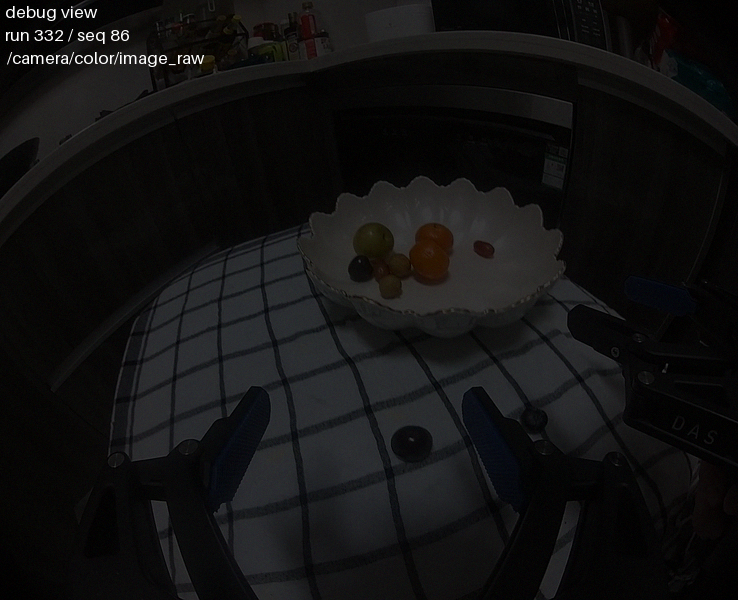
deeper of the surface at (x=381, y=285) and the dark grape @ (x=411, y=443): the surface at (x=381, y=285)
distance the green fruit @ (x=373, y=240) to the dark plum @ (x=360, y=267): 38 millimetres
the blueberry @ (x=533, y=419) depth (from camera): 171 millimetres
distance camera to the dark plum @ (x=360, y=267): 308 millimetres
